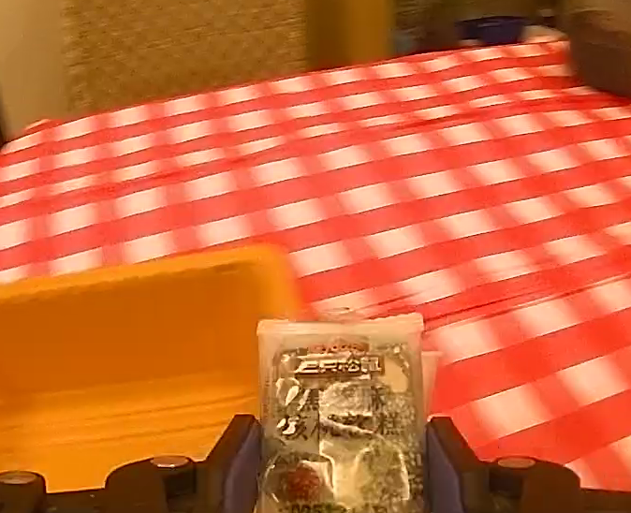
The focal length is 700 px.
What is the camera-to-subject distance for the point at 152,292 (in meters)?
0.363

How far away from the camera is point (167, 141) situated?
0.614 metres

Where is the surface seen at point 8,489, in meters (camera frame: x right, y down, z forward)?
(-0.045, 0.034, 0.092)

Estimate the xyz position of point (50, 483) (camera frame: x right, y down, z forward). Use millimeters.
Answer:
(-139, 117, 331)

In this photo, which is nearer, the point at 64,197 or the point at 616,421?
the point at 616,421

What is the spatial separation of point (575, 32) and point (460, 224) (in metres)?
0.299

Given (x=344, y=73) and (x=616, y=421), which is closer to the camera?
(x=616, y=421)

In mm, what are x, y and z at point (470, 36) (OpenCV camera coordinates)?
(343, -493, 1478)

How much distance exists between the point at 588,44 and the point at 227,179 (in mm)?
380

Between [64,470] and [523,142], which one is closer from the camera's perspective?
[64,470]

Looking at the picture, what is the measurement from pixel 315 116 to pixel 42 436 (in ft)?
1.279

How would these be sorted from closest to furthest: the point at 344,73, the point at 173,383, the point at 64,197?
the point at 173,383 → the point at 64,197 → the point at 344,73

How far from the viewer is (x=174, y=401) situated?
1.225ft

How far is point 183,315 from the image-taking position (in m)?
0.371

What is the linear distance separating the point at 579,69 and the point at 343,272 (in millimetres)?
384

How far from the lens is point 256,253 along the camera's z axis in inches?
14.60

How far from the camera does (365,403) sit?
150mm

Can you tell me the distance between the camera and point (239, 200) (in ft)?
1.730

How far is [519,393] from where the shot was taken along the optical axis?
0.365 m

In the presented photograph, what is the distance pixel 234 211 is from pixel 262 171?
5.4 cm

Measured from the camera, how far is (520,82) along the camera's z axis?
2.215ft

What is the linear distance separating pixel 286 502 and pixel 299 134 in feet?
1.599

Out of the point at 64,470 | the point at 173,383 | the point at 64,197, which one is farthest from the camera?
the point at 64,197
